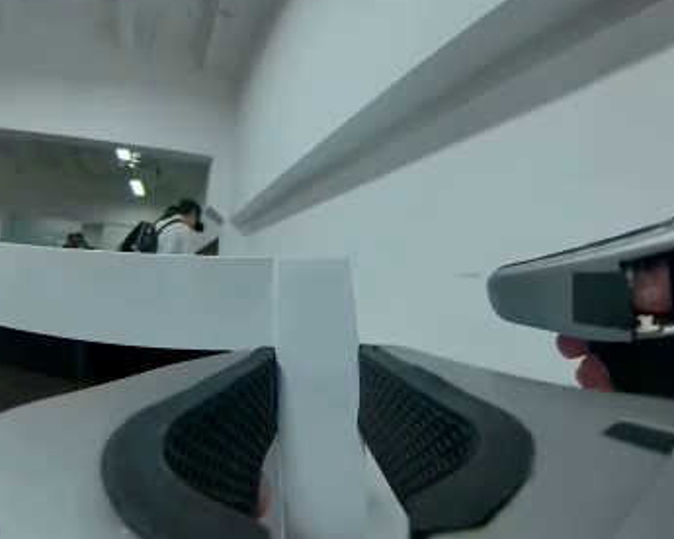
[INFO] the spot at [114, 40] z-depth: 1.9 m
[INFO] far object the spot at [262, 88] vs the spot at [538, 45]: the spot at [262, 88]
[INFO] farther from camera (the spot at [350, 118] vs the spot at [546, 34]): the spot at [350, 118]
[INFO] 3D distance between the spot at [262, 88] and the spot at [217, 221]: 1.4 m
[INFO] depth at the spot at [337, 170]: 1.2 m
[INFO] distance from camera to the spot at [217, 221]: 2.7 m
